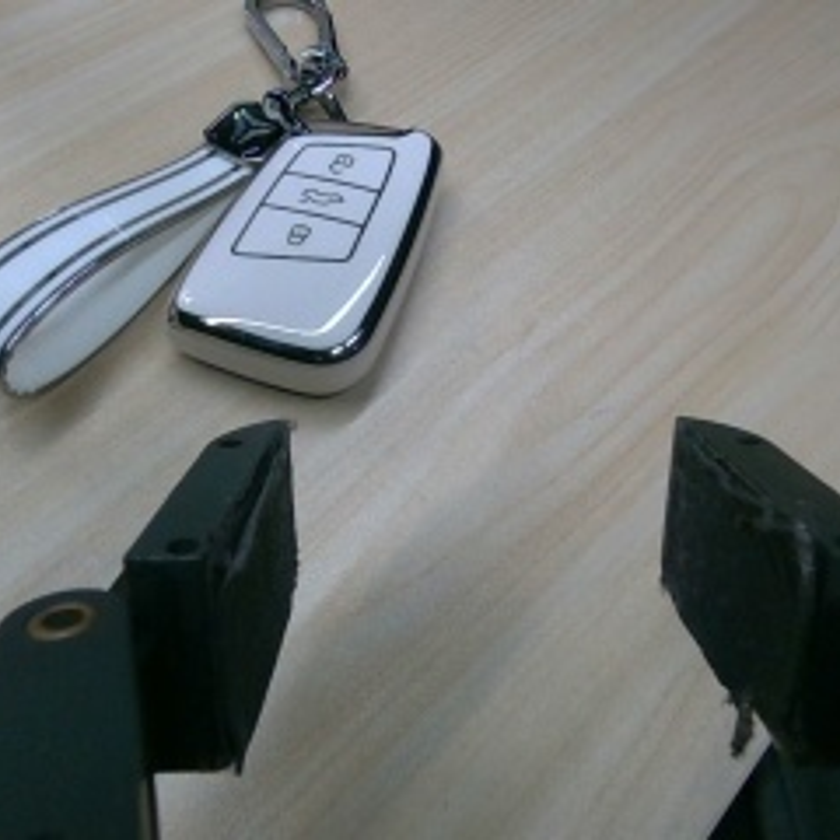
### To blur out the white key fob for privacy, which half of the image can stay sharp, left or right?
right

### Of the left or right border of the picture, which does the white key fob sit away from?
right

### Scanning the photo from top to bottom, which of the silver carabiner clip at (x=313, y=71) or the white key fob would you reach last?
the white key fob

